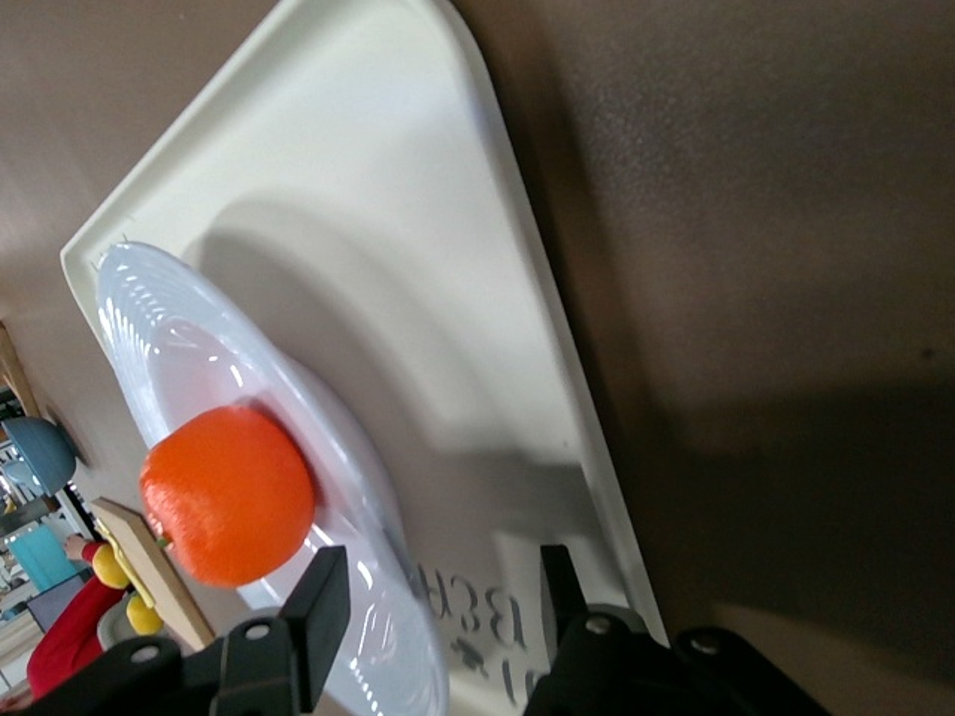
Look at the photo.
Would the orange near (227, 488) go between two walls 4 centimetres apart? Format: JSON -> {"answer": false}
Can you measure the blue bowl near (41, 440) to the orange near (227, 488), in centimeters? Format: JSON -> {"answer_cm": 85.5}
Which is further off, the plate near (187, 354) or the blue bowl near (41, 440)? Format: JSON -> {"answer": "blue bowl"}
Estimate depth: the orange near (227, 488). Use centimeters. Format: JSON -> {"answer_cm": 21.6}
